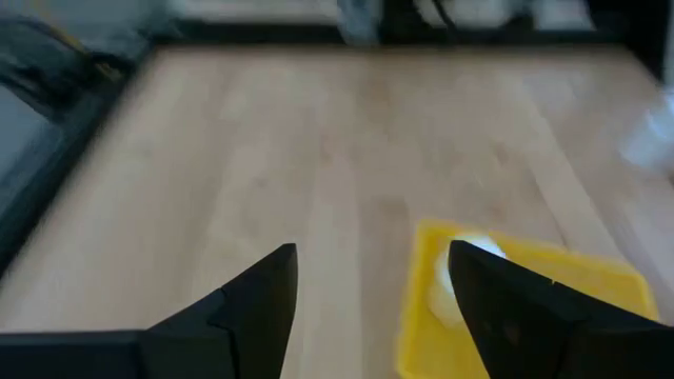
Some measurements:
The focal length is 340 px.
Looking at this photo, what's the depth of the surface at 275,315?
0.081 m
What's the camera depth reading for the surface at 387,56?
0.511 m
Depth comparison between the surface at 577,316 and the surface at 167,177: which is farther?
the surface at 167,177
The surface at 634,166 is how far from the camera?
0.370 m
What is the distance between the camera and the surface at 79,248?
0.301 m
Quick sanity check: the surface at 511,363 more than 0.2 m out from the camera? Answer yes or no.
no
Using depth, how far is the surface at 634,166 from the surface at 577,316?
0.422 m
